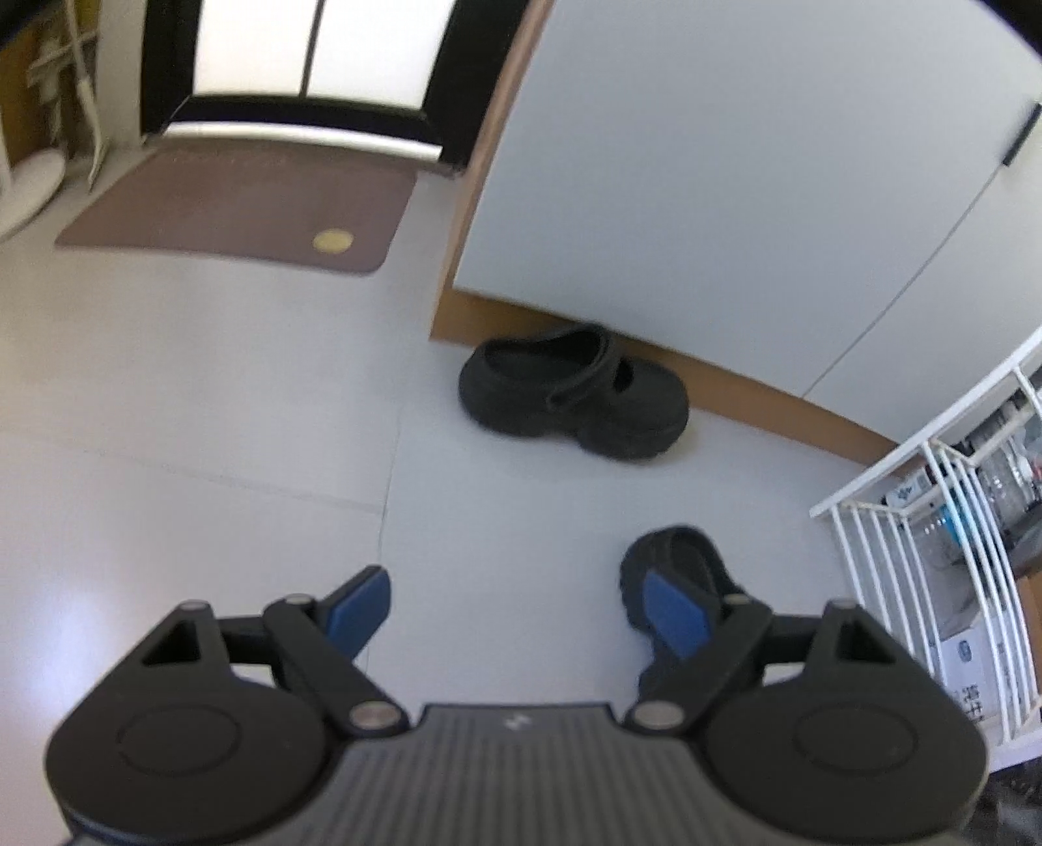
### The chunky black clog at x=570, y=380 less wide than 20 centimetres? Answer in JSON.
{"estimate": true}

### For my depth test, please say which of the white rack at x=877, y=541 and the chunky black clog at x=570, y=380 is the farther object. Answer in JSON.
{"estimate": "white rack"}

